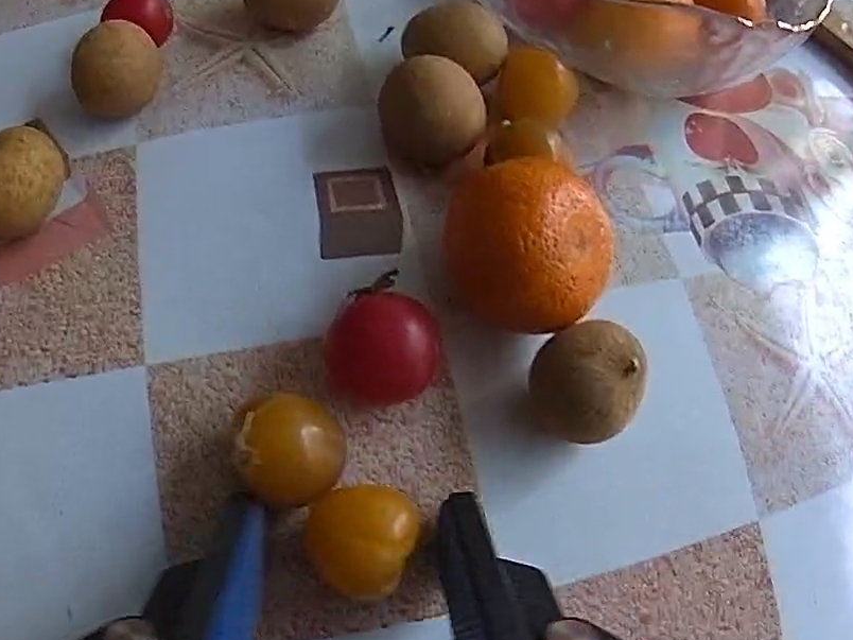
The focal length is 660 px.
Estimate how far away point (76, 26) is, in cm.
18.2
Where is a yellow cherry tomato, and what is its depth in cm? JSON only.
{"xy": [361, 530], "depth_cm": 11.0}
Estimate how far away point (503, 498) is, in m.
0.13
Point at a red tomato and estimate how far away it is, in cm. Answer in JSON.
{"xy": [143, 7], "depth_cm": 16.2}
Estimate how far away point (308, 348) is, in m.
0.14
